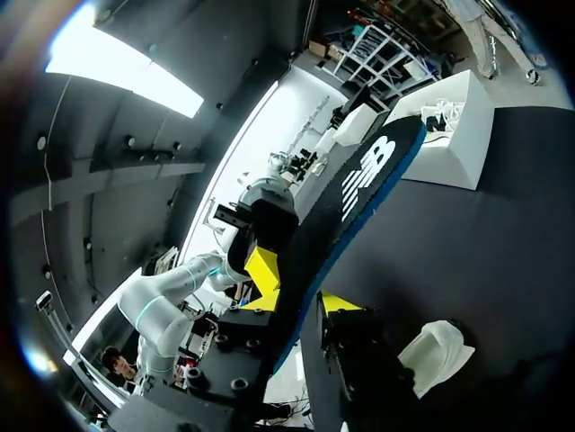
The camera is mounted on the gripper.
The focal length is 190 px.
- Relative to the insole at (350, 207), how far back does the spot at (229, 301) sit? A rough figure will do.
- 16 ft
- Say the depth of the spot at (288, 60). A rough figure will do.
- 12 ft
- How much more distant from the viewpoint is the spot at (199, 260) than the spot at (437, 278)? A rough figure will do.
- 1 ft
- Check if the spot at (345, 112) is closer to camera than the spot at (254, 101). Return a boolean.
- true
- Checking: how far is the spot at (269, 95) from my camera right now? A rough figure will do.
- 13 ft
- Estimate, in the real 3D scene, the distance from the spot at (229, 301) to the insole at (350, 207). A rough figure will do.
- 19 ft
